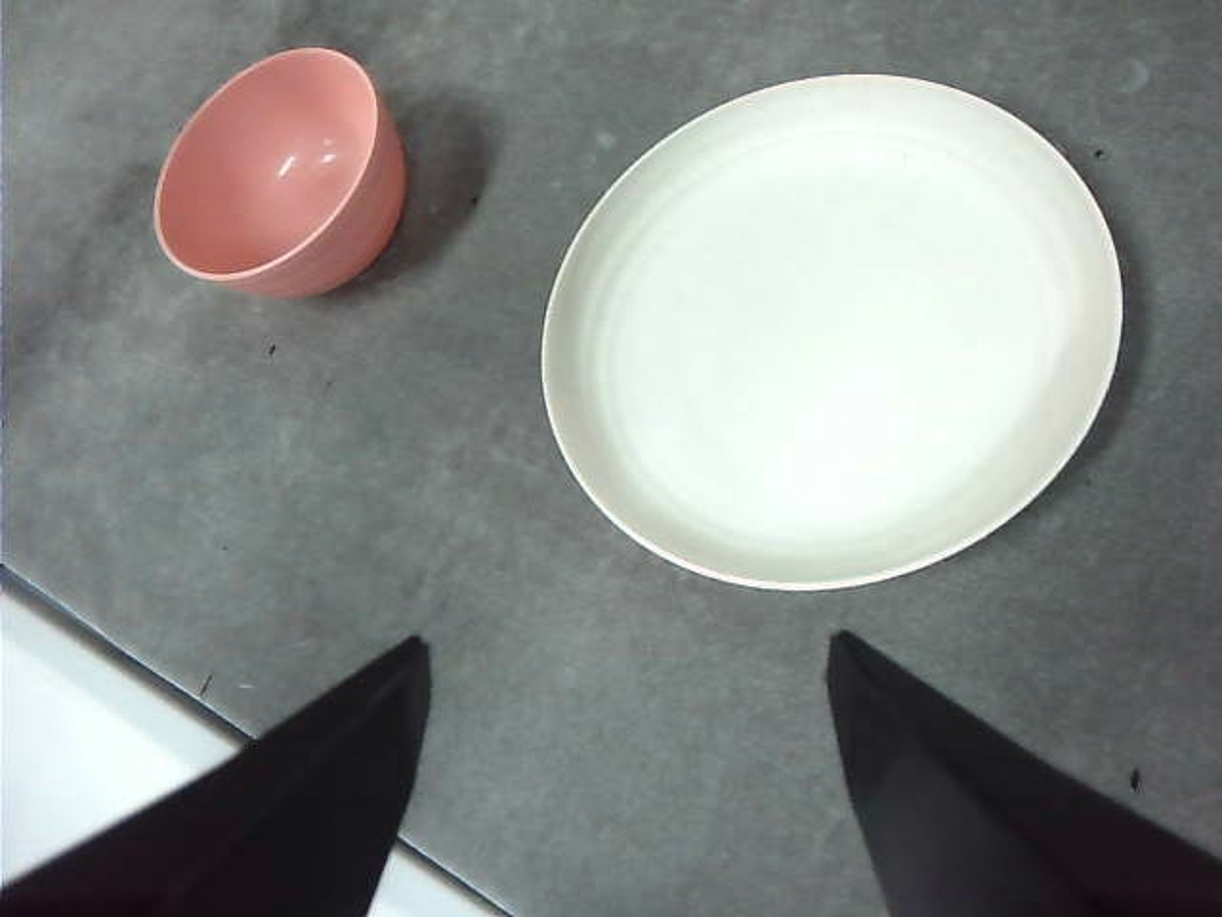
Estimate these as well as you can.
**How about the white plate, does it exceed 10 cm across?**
yes

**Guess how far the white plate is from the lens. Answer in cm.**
32.3

